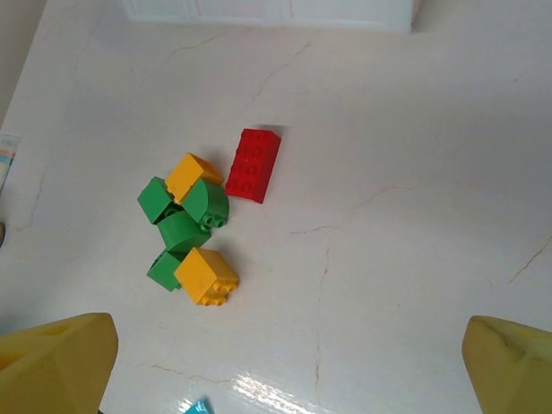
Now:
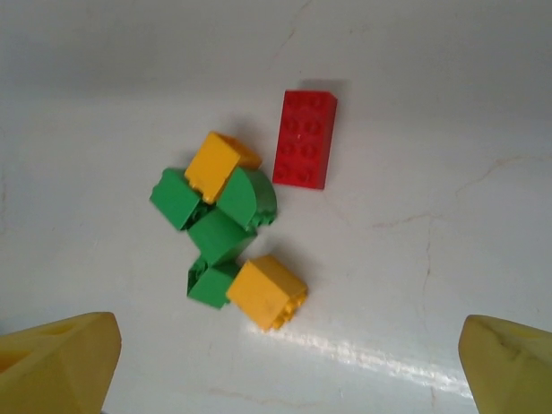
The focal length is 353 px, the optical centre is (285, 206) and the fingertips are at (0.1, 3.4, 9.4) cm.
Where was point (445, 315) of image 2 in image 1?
[333, 307]
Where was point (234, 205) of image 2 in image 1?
[193, 207]
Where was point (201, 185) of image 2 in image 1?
[174, 190]
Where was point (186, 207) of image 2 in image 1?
[161, 206]
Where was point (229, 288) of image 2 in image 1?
[177, 269]
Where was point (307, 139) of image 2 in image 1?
[251, 162]
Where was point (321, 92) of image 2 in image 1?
[265, 131]
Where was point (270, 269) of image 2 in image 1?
[209, 256]
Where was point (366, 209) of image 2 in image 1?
[289, 219]
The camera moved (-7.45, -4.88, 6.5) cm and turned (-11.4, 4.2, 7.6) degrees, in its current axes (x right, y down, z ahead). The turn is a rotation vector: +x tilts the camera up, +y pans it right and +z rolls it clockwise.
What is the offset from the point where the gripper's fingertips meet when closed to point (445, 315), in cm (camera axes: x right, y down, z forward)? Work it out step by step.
Match in image 1: (333, 307)
Lens distortion: small
Without the rotation = (333, 307) rotated by (11.4, -4.2, -7.6) degrees = (313, 229)
Parallax in x = 313 - 445 = -132 px
Pixels from centre = 313 - 285 = 28 px
Depth = (focal length * move right - pixels from centre * move ahead) / parallax = (353 * (-7.45) - 28 * 6.5) / (-132) = (-2629.85 - 182) / (-132) = -2811.85 / (-132) = 21.3 cm
Right of the camera ≈ 9.8 cm
Down from the camera ≈ 6.7 cm
From the fingertips = (right, down, depth) - fingertips = (9.8, 6.7, 21.3) - (0.1, 3.4, 9.4) = (9.7, 3.3, 11.9) cm
Between the fingers? no
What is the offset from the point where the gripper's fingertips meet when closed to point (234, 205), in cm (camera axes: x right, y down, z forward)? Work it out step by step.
Match in image 1: (193, 207)
Lens distortion: small
Without the rotation = (193, 207) rotated by (11.4, -4.2, -7.6) degrees = (159, 150)
Parallax in x = 159 - 234 = -75 px
Pixels from centre = 159 - 285 = -126 px
Depth = (focal length * move right - pixels from centre * move ahead) / parallax = (353 * (-7.45) - (-126) * 6.5) / (-75) = (-2629.85 - (-819)) / (-75) = -1810.85 / (-75) = 24.1 cm
Right of the camera = (x - centre x) * depth / focal length = (234 - 285) * 24.1 / 353 = -3.5 cm
Down from the camera = (y - centre y) * depth / focal length = (205 - 206) * 24.1 / 353 = -0.1 cm
From the fingertips = (right, down, depth) - fingertips = (-3.5, -0.1, 24.1) - (0.1, 3.4, 9.4) = (-3.6, -3.5, 14.7) cm
Between the fingers? no
